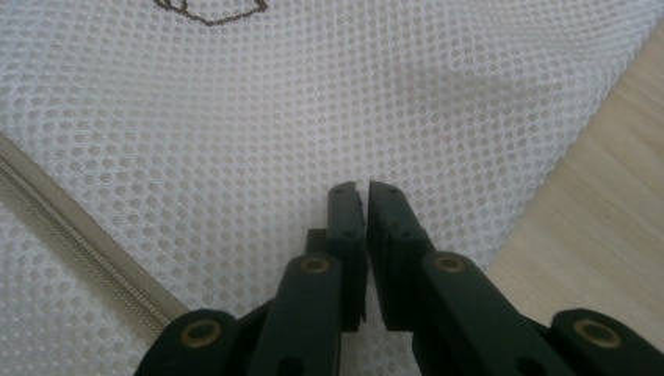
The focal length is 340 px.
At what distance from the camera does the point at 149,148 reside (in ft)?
0.332

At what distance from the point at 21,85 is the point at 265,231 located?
0.086 metres

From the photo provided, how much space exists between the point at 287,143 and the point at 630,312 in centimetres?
12.5

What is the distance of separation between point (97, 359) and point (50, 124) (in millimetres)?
68

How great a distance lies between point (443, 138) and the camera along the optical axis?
0.103 meters

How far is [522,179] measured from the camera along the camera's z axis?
0.318 feet

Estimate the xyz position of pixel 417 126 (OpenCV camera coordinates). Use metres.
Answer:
(0.027, -0.019, 0.106)

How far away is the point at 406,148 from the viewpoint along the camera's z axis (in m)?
0.104

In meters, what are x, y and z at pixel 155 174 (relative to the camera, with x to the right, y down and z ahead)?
(-0.051, -0.004, 0.099)

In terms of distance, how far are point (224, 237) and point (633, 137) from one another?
5.72 inches

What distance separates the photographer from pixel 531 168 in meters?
0.097

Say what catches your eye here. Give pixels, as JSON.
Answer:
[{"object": "mesh", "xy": [235, 118]}]

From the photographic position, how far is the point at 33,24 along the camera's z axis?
11.2 centimetres

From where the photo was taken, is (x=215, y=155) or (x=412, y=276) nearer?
(x=412, y=276)

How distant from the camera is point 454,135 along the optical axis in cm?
10.3

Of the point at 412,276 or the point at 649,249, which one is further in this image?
the point at 649,249

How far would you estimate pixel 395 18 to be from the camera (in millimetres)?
116
